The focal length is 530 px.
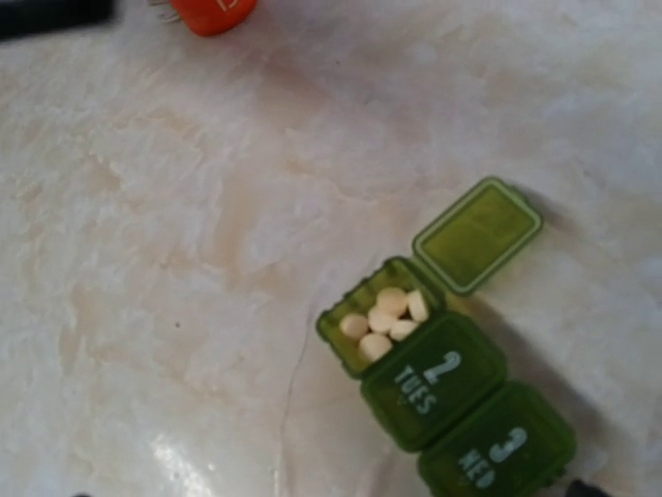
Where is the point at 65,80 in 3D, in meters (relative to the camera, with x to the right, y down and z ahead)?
(-0.208, -0.134, 0.385)

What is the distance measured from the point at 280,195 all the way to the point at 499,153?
0.099m

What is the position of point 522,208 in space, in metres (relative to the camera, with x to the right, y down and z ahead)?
(0.067, -0.014, 0.174)

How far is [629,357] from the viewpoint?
0.157 m

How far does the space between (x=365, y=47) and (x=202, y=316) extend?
0.528 feet

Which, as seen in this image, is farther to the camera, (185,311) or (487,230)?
(185,311)

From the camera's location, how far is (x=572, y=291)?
174 millimetres

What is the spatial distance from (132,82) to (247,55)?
9.3 cm

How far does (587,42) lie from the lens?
0.219 metres

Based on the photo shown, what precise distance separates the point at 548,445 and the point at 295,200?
0.149m

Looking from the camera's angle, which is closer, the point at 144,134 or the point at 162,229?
the point at 162,229

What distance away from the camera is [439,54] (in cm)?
24.7

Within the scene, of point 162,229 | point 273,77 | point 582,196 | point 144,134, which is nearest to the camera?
point 582,196

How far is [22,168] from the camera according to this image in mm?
347

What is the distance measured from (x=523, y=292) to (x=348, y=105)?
127mm

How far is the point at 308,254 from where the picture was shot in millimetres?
221

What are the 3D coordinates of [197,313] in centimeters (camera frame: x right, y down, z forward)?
(-5.7, 2.8, 22.8)

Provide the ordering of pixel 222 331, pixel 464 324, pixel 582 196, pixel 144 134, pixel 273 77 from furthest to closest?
pixel 144 134 > pixel 273 77 > pixel 222 331 > pixel 582 196 > pixel 464 324

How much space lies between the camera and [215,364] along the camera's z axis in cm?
21.2

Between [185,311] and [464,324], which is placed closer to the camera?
[464,324]

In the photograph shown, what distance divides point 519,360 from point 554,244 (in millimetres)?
45

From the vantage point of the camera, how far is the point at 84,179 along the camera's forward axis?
30.8 centimetres

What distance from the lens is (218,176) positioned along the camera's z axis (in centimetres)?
26.3
